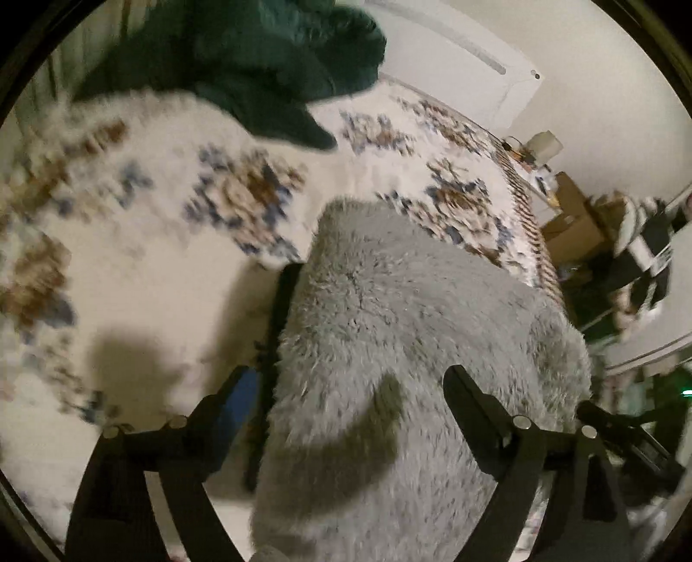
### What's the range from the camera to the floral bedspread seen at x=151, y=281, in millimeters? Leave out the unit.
264

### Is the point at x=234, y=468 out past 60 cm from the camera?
Nope

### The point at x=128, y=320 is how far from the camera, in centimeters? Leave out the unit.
23.6

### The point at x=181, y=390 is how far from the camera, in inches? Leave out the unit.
9.3

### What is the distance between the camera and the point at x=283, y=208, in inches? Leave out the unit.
14.9

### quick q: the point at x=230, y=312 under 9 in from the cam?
Nope

